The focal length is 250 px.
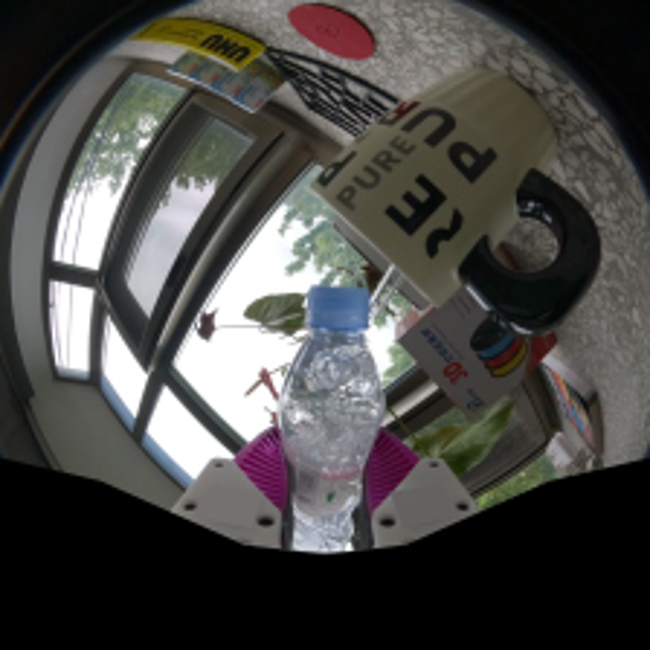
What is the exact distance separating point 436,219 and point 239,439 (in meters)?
1.173

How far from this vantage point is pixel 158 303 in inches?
29.29

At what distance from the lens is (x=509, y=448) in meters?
0.644

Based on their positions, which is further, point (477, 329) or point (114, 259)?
point (114, 259)

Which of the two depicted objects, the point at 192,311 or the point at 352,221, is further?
the point at 192,311

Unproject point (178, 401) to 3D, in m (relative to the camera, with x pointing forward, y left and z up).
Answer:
(1.012, 0.693, -0.367)

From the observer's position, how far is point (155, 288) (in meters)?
0.894

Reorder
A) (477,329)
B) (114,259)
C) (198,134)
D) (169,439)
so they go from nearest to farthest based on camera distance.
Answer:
(477,329) → (198,134) → (114,259) → (169,439)

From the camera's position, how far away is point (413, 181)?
2.81 inches

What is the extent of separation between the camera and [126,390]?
1253 millimetres

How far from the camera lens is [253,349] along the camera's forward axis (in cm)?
84.0

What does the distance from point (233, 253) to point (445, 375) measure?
669 millimetres

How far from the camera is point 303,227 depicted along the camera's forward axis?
2.240 feet

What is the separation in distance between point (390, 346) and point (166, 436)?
145.3cm

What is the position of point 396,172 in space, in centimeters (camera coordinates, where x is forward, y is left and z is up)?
(7.3, -2.4, 5.1)

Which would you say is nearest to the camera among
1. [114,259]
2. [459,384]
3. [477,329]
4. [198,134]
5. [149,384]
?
[477,329]

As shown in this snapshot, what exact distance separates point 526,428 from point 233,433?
3.890 ft

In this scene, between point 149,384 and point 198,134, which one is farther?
point 149,384

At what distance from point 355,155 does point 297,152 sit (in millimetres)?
665

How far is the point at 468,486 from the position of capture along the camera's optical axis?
0.709 meters

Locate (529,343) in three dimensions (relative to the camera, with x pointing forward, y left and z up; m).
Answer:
(0.292, -0.313, -0.030)

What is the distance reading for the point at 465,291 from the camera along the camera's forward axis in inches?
11.69

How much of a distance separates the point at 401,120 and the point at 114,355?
1.775 m
